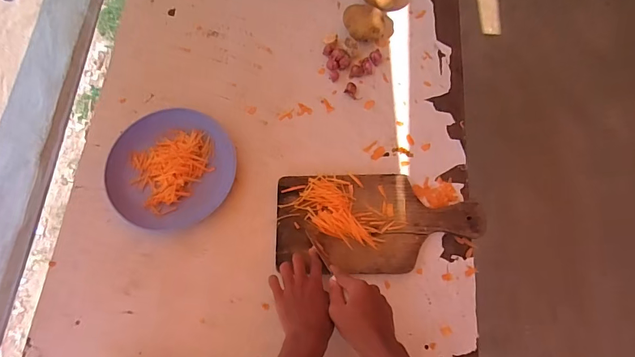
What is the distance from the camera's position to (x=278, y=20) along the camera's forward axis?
82.4cm

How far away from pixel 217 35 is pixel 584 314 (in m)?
1.432

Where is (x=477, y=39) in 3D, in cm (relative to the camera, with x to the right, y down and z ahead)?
(71.5, -62.2, 175.7)

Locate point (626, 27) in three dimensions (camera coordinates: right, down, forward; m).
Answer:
(1.300, -0.636, 1.657)

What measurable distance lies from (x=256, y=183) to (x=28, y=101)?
46.9cm

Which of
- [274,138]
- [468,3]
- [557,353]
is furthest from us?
[468,3]

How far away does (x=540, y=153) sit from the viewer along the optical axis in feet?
4.797

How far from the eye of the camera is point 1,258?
0.687 m

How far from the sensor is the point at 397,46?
0.785 metres

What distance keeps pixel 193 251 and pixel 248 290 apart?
0.387 feet

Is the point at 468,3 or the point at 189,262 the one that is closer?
the point at 189,262

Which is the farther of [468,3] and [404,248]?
[468,3]

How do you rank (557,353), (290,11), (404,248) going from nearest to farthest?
(404,248) < (290,11) < (557,353)

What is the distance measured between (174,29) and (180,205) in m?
0.389

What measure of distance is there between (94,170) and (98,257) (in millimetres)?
160

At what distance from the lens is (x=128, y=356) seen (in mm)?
604

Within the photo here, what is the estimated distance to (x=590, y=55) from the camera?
174.9cm

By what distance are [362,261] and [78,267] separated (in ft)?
1.517

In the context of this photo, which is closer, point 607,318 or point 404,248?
point 404,248

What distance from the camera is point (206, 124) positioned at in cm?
72.5

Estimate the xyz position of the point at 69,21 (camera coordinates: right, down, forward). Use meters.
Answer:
(-0.551, -0.350, 0.875)

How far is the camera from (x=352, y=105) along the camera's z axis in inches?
29.38

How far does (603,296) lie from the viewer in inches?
51.71
